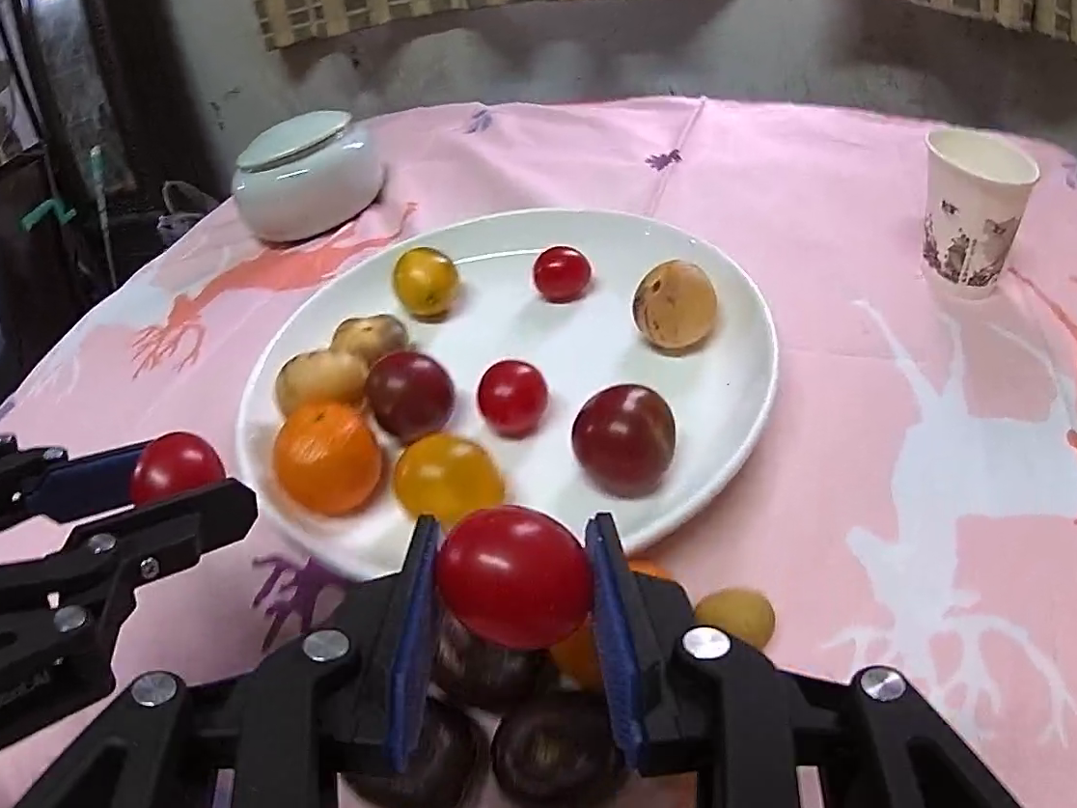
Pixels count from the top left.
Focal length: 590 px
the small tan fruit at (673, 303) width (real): 41 millimetres.
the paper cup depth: 218 millimetres.
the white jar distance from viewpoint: 444 millimetres.
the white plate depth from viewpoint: 303 millimetres.
